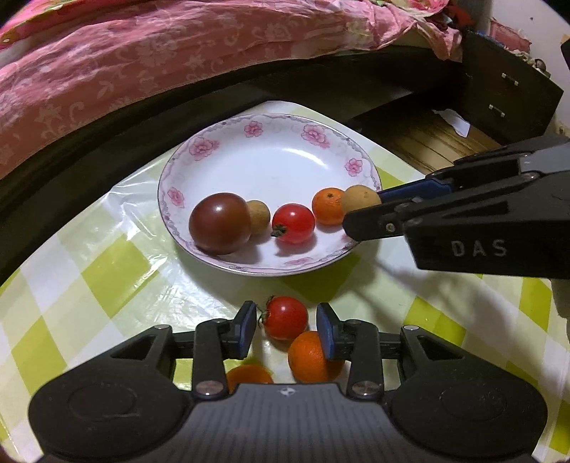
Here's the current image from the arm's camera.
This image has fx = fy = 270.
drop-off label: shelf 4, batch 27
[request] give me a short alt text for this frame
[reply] Black gripper fingers reach over small round produce beside a floral dish on a checked tablecloth.
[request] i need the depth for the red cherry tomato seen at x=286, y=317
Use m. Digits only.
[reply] 0.150
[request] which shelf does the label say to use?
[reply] shelf 4
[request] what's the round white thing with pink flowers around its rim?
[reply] a plate or shallow bowl
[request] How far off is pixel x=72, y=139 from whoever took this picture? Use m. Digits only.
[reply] 0.173
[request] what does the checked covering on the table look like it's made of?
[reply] It looks like fabric.
